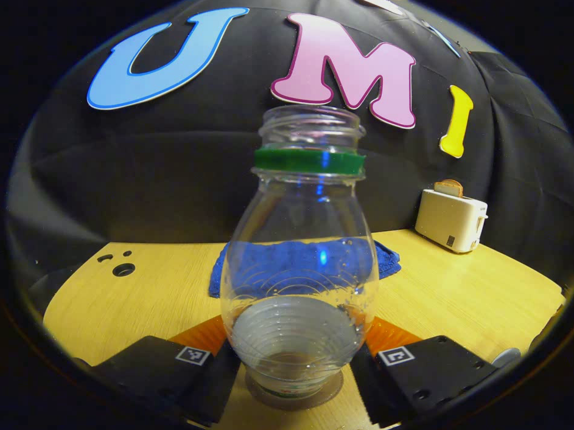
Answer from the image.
Depth estimate for the spot at pixel column 149, row 188, please. Answer in mm.
330 millimeters.
Say how much deeper the spot at pixel column 352, row 78 sits than the spot at pixel column 301, row 191. Answer in mm.
215 millimeters.
At what distance from the camera does the spot at pixel column 346, row 75 appear? Answer in mm.
278 millimeters.
